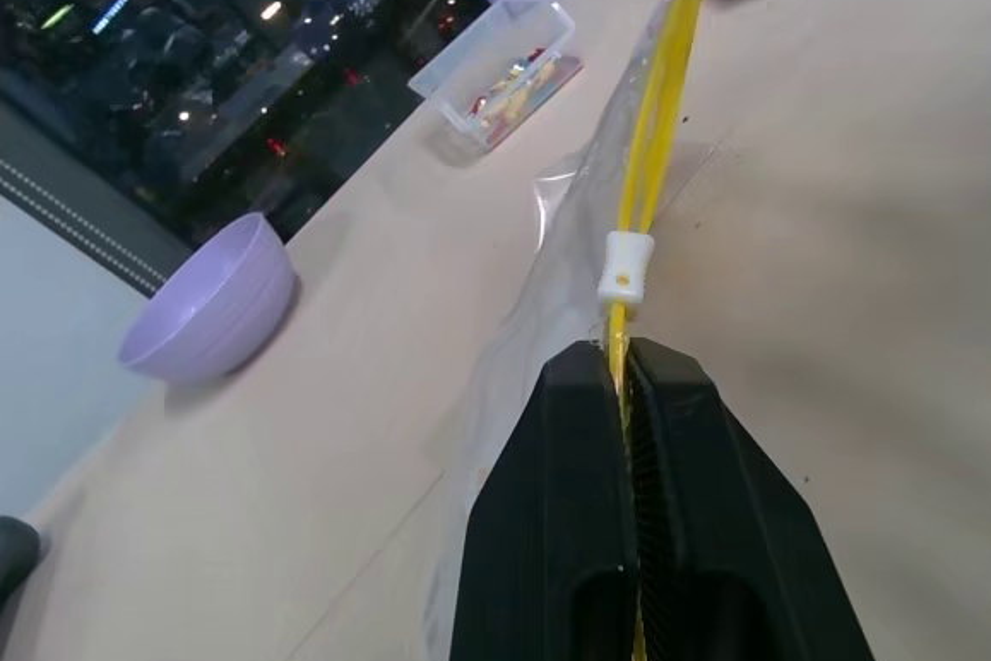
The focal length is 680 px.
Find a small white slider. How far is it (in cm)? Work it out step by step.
Position in the image: (629, 250)
Opposite edges: (620, 300), (632, 232)
Apparent span = sqrt((632 - 620)^2 + (300 - 232)^2) = 69 px
Physical span: about 1.0 cm
Depth = focal length * physical span / apparent span = 680 * 1.0 / 69 = 9.9 cm
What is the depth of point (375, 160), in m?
0.607
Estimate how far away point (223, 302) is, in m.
0.422
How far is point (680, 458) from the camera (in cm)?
6.8
